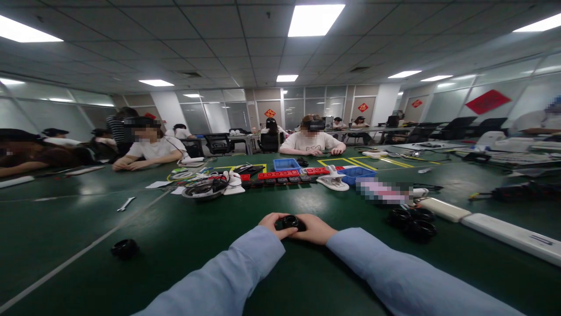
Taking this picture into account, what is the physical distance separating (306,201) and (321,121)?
0.924m

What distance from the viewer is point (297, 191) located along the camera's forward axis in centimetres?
55.3

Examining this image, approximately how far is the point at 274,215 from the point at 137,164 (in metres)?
1.287

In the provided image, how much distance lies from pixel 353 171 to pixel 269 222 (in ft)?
1.763

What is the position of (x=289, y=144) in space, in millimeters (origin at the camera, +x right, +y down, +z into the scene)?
(105, -191, 1233)

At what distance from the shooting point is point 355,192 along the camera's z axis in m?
0.533

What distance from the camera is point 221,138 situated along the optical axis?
10.559ft

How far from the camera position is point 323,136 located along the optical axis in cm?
127.3

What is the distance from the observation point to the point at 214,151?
282.2 cm

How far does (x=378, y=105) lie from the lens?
5524 millimetres

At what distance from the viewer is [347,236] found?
0.921 feet

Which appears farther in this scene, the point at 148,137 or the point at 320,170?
the point at 148,137

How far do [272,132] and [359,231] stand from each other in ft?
7.330

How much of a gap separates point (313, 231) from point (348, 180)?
0.363 metres

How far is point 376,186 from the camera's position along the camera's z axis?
0.485 m

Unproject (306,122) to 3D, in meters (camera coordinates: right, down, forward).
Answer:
(0.237, -0.415, 1.140)

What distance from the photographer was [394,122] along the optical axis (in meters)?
3.557

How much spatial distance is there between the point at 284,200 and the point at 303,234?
7.80 inches

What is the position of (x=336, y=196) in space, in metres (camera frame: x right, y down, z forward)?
(0.219, 0.181, 0.511)
